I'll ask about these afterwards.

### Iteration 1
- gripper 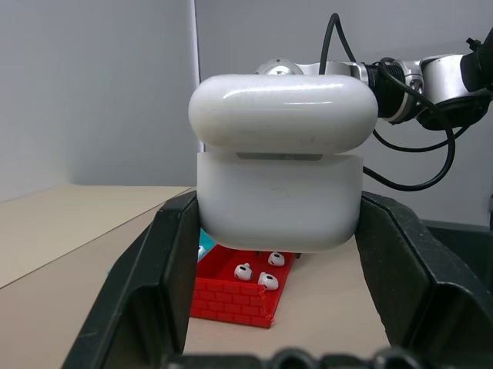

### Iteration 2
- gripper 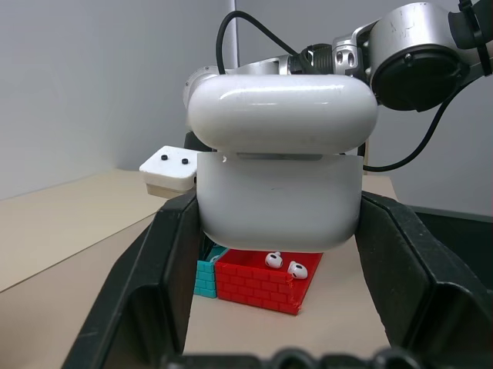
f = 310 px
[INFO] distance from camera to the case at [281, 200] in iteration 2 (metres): 0.087
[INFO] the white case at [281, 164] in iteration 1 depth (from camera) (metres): 0.087
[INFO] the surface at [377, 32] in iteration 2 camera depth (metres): 0.260
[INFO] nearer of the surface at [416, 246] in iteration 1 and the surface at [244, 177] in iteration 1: surface at [416, 246] in iteration 1
